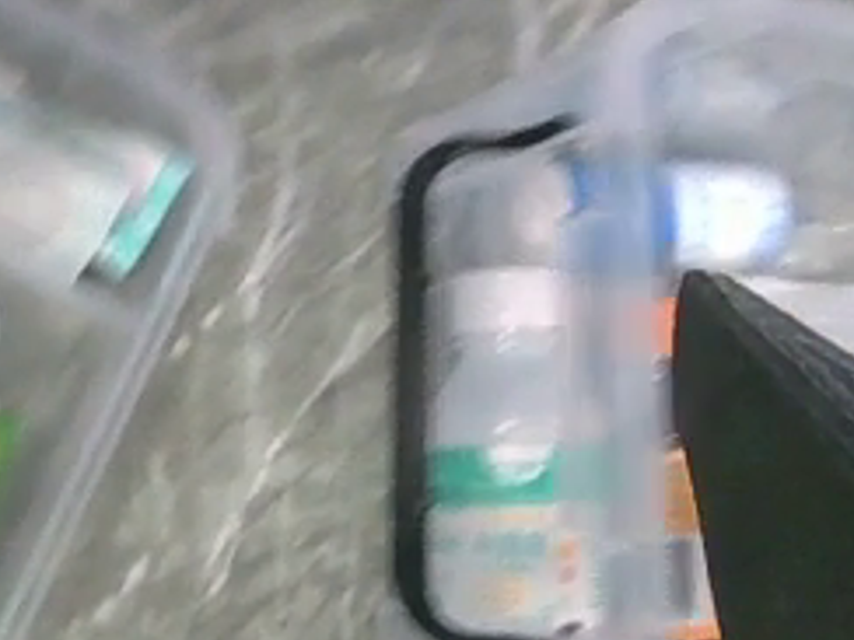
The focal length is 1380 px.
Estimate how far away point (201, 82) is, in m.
0.36
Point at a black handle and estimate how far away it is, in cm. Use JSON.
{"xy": [411, 347], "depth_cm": 37.2}
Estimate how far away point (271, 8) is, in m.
0.38
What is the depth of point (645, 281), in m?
0.26
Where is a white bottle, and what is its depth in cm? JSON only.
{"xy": [505, 547], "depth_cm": 32.6}
